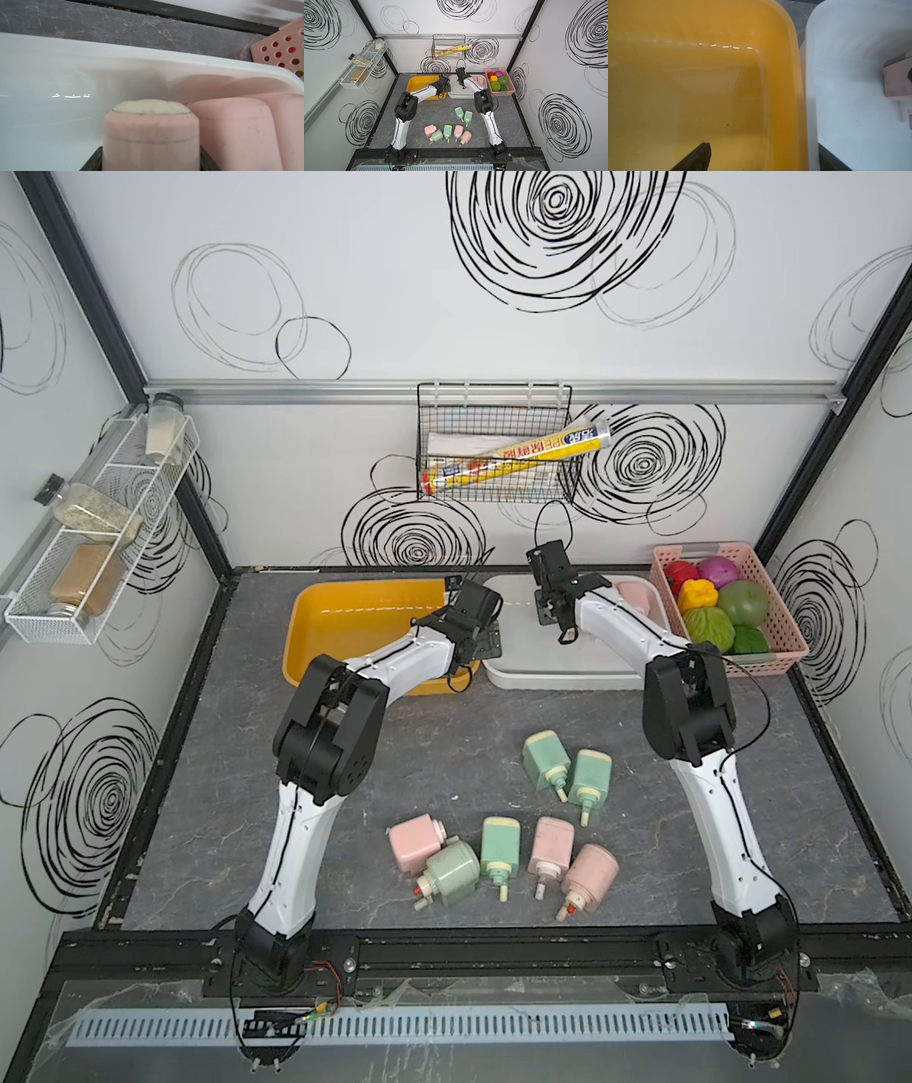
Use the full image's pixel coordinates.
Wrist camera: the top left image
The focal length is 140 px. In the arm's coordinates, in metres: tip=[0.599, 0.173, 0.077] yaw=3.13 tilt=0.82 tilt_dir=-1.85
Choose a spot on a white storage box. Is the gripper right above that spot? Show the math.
White storage box: pixel (21, 101)
Where the gripper would land: (150, 152)
Error right in the image: about -0.104 m
Error up in the image: about 0.034 m
Image right, in the arm's axes = (cos(yaw), sin(yaw)) = (cos(3.13), sin(3.13)) = (-1.000, 0.012)
Image up, in the arm's axes = (-sin(yaw), cos(yaw)) = (-0.012, -1.000)
Move = error right * image right + error up * image up = -0.104 * (-1.000, 0.012) + 0.034 * (-0.012, -1.000) = (0.104, -0.035) m
New position = tip + move = (0.599, 0.173) + (0.104, -0.035) = (0.703, 0.138) m
Length of the move = sqrt(0.104^2 + (-0.035)^2) = 0.110 m
Lined up (within 0.02 m)? 0.110 >= 0.02, so no
